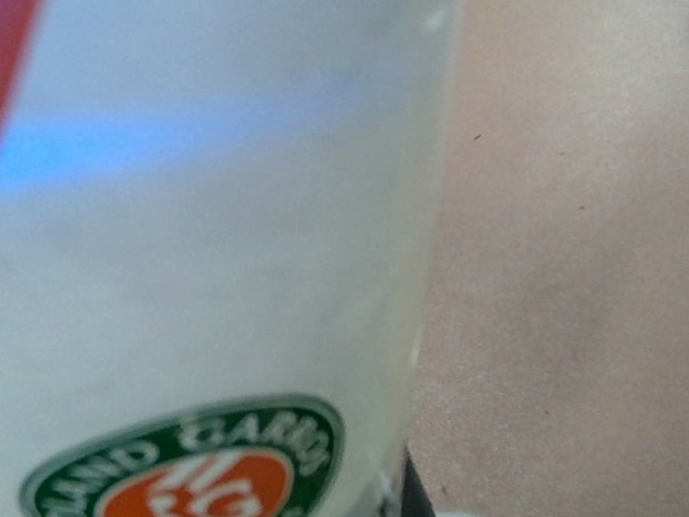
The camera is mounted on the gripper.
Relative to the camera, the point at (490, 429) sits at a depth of 19.2 cm.
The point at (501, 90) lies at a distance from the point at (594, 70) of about 4.7 cm.
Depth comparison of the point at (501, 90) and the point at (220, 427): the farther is the point at (501, 90).
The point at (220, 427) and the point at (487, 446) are 13.9 cm apart.
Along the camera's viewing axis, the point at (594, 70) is 31.7 cm out.
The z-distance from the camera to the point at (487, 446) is 18.8 cm.
